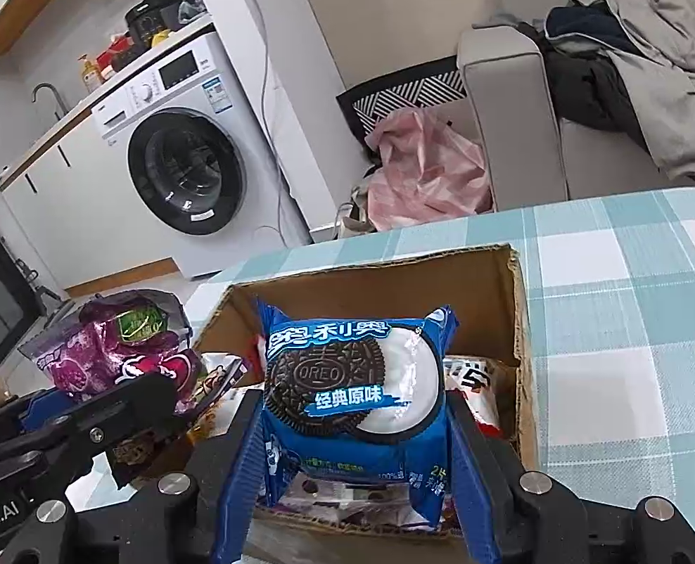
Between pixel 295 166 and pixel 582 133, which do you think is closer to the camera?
pixel 582 133

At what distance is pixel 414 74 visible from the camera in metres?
1.770

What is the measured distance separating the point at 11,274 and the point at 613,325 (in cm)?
309.5

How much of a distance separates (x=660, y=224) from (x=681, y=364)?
194 mm

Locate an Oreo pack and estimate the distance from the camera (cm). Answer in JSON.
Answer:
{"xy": [354, 387], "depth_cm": 11.4}

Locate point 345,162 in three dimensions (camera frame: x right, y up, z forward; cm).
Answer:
(-0.8, 52.4, 183.7)

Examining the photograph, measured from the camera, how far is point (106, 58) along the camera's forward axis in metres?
1.703

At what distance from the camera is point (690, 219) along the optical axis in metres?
0.354

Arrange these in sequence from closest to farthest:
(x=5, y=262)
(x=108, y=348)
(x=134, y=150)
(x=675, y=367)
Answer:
(x=108, y=348) < (x=675, y=367) < (x=134, y=150) < (x=5, y=262)

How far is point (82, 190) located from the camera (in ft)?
6.222

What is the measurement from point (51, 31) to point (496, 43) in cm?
253.4

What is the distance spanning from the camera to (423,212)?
166.1 centimetres

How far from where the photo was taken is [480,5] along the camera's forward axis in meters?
1.562

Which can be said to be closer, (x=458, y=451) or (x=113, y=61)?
(x=458, y=451)

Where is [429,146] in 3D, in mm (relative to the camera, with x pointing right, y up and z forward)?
(362, 602, 1828)

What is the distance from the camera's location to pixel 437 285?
0.285m

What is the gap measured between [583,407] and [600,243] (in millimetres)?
200

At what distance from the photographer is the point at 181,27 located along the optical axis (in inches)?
58.18
